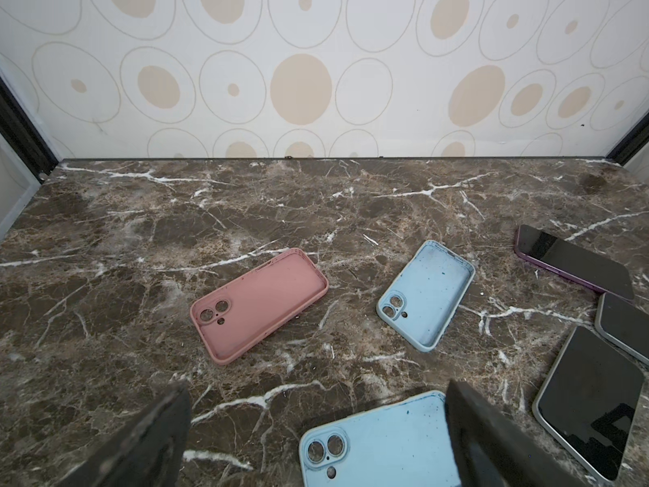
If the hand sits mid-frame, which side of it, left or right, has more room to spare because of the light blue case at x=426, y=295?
left
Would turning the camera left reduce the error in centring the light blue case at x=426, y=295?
no
